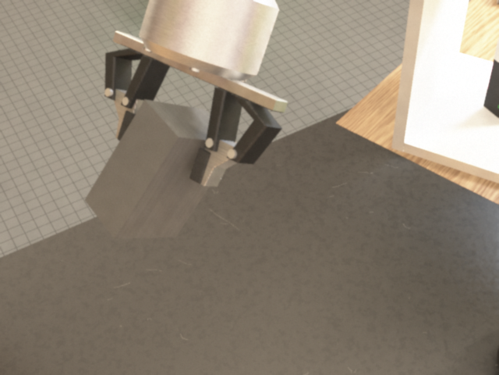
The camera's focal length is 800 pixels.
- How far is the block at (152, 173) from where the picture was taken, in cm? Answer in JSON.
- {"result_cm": 39.6}
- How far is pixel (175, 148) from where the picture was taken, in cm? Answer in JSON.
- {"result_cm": 39.1}
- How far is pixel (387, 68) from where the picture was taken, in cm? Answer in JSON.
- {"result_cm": 213.1}
